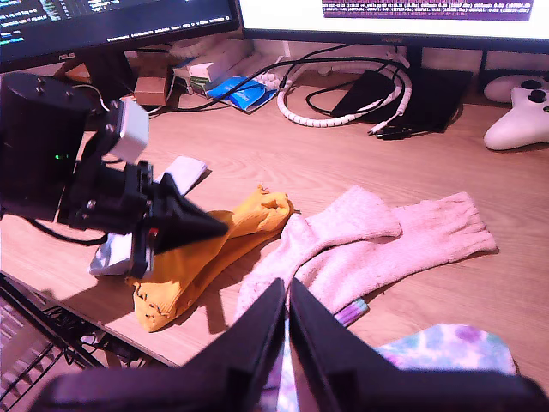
1. Depth comparison between the spot at (186,134) and the spot at (105,343): which is farther?
spot at (105,343)
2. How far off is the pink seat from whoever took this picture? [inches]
not in frame
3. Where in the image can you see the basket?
can't see any basket
4. Give the pixel coordinates of the glossy white game controller.
(522,117)
5. From the camera, how far is the spot at (224,355)? [inches]
3.2
